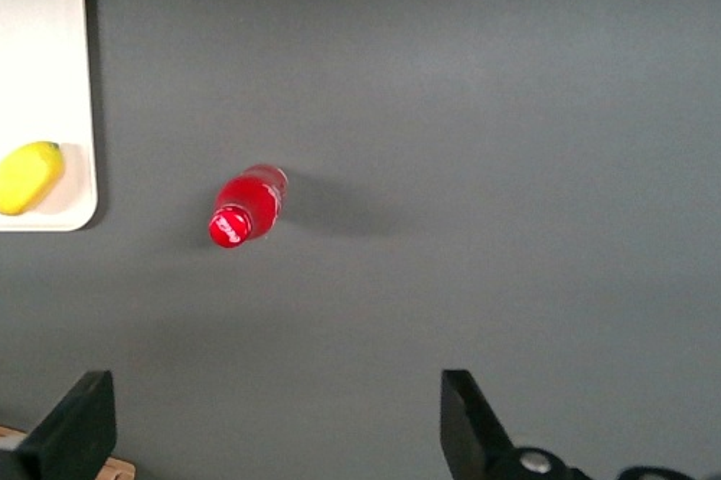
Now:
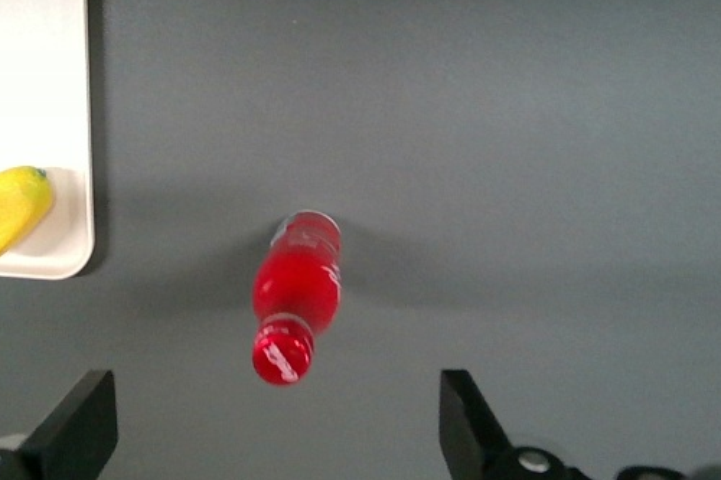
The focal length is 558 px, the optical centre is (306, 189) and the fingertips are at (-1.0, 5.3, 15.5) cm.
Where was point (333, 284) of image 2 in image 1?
[272, 196]
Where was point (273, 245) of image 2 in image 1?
[231, 180]
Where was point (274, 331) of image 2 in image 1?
[224, 211]
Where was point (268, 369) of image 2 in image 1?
[220, 235]
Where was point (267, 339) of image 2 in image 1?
[218, 215]
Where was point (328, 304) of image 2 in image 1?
[267, 208]
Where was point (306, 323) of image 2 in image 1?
[248, 210]
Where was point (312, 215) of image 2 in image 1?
[263, 165]
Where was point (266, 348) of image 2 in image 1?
[217, 220]
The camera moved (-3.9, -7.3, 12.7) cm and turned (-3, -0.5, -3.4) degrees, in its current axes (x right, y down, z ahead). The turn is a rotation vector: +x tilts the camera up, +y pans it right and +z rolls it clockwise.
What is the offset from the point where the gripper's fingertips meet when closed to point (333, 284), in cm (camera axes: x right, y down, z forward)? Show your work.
Match in image 1: (272, 196)
Lens distortion: small
Without the rotation = (272, 196) rotated by (3, 0.5, 3.4) degrees = (277, 165)
Parallax in y = 165 - 284 = -119 px
Pixels from centre = 165 - 189 = -24 px
Depth = (focal length · move down - pixels from centre · move ahead) / parallax = (558 · (-7.3) - (-24) · 12.7) / (-119) = (-4073.4 - (-304.8)) / (-119) = -3768.6 / (-119) = 31.7 cm
Right of the camera = (x - centre x) · depth / focal length = (333 - 306) · 31.7 / 558 = 1.5 cm
Down from the camera = (y - centre y) · depth / focal length = (284 - 189) · 31.7 / 558 = 5.4 cm
From the fingertips = (right, down, depth) - fingertips = (1.5, 5.4, 31.7) - (-1.0, 5.3, 15.5) = (2.5, 0.1, 16.2) cm
Would closing now pinch that exact spot? no
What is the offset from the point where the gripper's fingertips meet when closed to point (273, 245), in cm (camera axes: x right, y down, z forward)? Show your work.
Match in image 1: (231, 180)
Lens distortion: small
Without the rotation = (231, 180) rotated by (3, 0.5, 3.4) degrees = (237, 146)
Parallax in y = 146 - 245 = -99 px
Pixels from centre = 146 - 189 = -43 px
Depth = (focal length · move down - pixels from centre · move ahead) / parallax = (558 · (-7.3) - (-43) · 12.7) / (-99) = (-4073.4 - (-546.1)) / (-99) = -3527.3 / (-99) = 35.6 cm
Right of the camera = (x - centre x) · depth / focal length = (273 - 306) · 35.6 / 558 = -2.1 cm
Down from the camera = (y - centre y) · depth / focal length = (245 - 189) · 35.6 / 558 = 3.6 cm
From the fingertips = (right, down, depth) - fingertips = (-2.1, 3.6, 35.6) - (-1.0, 5.3, 15.5) = (-1.1, -1.7, 20.1) cm
Would closing now pinch that exact spot? no
